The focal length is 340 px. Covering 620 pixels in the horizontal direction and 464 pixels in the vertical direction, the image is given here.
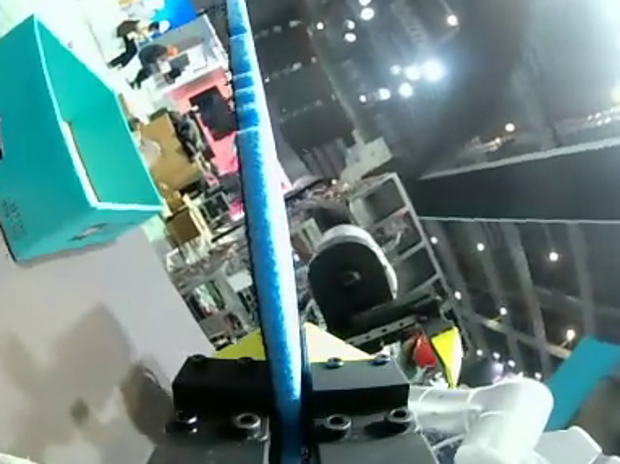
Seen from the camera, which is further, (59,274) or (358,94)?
(358,94)

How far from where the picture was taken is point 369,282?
29.5 cm

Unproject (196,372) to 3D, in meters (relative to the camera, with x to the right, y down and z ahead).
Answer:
(-0.028, 0.036, 0.079)

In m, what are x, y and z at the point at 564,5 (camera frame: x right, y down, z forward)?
(3.200, -2.704, 2.645)

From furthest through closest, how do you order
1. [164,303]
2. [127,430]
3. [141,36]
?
[141,36] → [164,303] → [127,430]

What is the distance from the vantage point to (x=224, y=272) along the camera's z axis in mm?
2577

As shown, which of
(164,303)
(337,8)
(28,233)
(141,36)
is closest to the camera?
(28,233)

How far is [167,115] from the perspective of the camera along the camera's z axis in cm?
299.4

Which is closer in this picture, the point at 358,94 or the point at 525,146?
the point at 525,146

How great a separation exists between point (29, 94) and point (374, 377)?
0.46m

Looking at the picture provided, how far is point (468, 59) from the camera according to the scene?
442.3cm

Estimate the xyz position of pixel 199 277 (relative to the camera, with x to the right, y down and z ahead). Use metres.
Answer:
(-0.865, 0.368, 2.602)

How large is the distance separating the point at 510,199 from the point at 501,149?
0.83 meters

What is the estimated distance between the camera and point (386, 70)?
5.94 m

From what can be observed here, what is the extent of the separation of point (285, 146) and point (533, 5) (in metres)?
4.85

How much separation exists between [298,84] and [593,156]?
17.353ft

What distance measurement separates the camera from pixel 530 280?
556.9 cm

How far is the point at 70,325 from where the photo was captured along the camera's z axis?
0.37 m

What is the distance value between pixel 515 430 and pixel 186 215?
14.210ft

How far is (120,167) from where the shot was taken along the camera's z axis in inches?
25.40

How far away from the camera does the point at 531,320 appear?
594.2 cm

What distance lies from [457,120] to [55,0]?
6294 millimetres

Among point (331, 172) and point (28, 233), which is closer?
point (28, 233)
